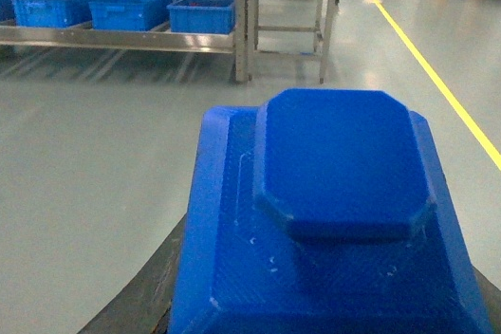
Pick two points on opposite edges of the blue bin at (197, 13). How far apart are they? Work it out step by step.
Actual span: about 35.8 cm
Edge pixels: (170, 13), (234, 13)
Apparent span = 234 - 170 = 64 px
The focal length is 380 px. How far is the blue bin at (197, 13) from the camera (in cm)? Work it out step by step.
Depth = focal length * actual span / apparent span = 380 * 35.8 / 64 = 212.6 cm
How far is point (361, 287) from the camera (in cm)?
6.1
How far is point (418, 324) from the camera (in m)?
0.06
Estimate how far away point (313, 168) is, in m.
0.06
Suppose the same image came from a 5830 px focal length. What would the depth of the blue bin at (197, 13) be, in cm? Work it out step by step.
Depth = focal length * actual span / apparent span = 5830 * 35.8 / 64 = 3261.2 cm
